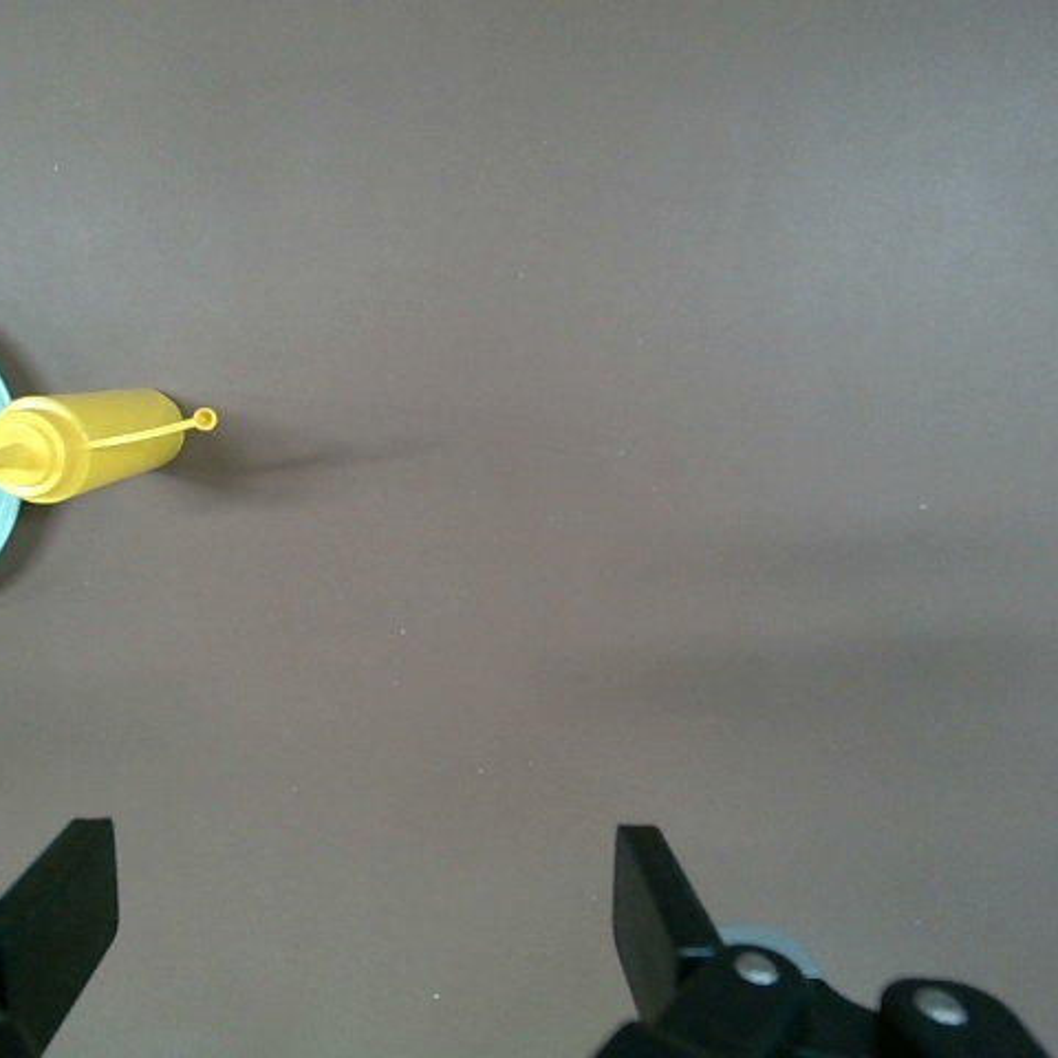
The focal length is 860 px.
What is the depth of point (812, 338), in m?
0.49
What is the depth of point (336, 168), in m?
0.48
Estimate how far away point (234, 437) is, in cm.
50.9
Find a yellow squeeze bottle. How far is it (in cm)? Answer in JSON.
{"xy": [58, 446], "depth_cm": 37.1}
